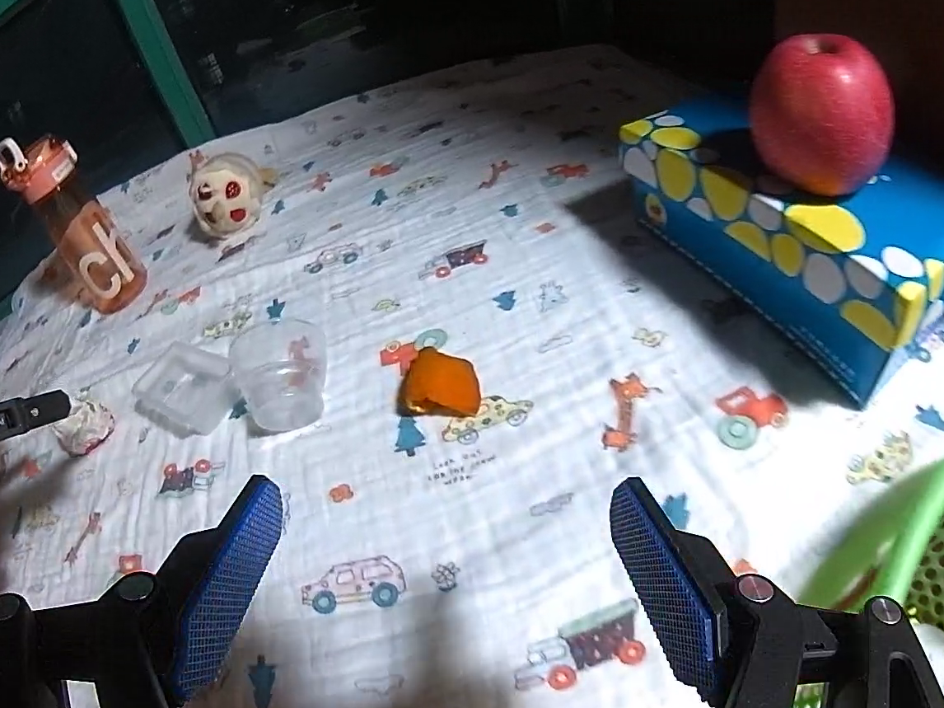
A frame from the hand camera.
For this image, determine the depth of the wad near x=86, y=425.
Its depth is about 33cm.
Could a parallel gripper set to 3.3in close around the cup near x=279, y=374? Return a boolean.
true
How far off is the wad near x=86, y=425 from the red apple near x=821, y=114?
About 52cm, straight-line.
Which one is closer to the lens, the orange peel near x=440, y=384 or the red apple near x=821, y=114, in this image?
The red apple is in front.
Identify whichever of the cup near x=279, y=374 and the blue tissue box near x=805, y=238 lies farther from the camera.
Looks like the cup.
